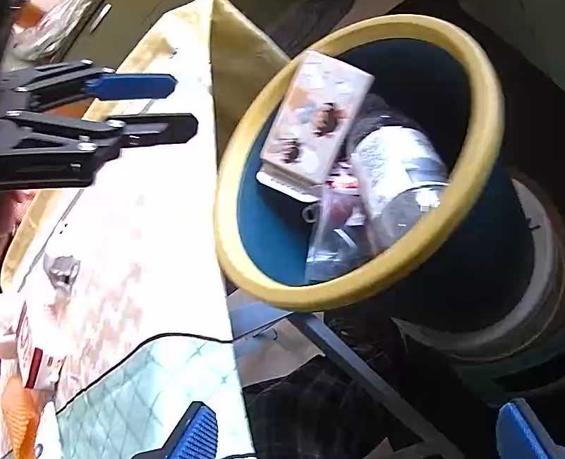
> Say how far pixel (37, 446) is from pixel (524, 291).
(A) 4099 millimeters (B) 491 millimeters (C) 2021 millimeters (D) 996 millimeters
B
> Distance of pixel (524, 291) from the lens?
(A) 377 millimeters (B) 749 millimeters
A
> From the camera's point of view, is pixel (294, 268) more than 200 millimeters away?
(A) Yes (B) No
A
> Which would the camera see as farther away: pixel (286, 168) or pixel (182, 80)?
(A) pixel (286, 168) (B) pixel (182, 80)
B
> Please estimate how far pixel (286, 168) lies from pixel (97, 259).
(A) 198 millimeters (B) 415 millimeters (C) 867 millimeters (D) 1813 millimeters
A
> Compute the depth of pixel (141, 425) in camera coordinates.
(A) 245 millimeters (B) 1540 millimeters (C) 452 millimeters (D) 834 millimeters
A
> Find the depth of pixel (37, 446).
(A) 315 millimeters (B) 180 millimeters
A
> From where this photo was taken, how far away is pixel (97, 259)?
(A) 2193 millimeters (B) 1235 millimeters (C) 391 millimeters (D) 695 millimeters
C
